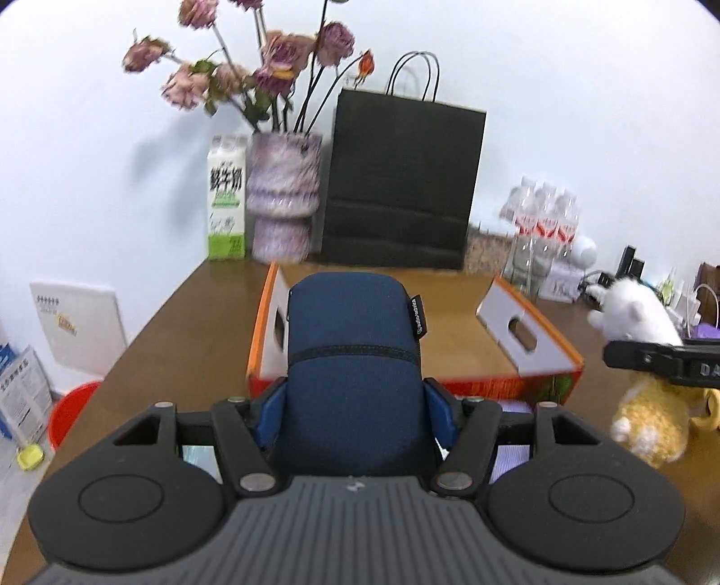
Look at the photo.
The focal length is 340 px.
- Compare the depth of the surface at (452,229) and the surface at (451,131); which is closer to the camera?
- The surface at (451,131)
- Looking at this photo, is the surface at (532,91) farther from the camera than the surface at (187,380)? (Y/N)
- Y
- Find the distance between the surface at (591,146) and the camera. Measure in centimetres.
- 59.3 centimeters
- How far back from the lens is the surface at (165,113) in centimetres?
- 55.9 centimeters
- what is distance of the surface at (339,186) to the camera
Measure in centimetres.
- 54.7 centimeters
